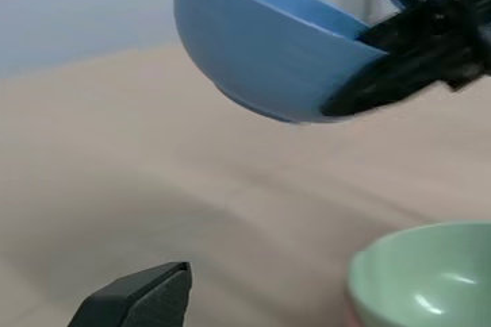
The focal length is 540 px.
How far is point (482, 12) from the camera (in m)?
0.240
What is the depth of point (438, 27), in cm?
24.9
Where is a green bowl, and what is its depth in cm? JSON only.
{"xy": [441, 297], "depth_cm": 31.0}
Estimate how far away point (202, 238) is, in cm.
36.3
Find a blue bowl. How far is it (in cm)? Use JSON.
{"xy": [276, 47], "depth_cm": 23.3}
